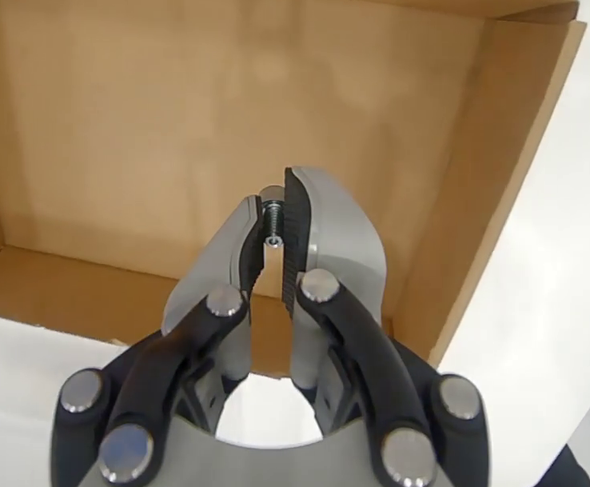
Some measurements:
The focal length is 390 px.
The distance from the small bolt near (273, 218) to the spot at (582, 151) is 20.3 centimetres.
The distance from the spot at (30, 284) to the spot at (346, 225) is 25.3 centimetres.
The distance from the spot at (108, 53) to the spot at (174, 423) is 20.9 centimetres.
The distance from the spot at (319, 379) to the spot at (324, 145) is 15.8 centimetres.
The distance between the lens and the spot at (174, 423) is 6.8 centimetres.
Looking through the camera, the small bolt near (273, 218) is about 12.6 centimetres away.
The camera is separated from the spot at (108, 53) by 19.8 centimetres.
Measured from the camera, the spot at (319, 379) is 9.5 centimetres away.
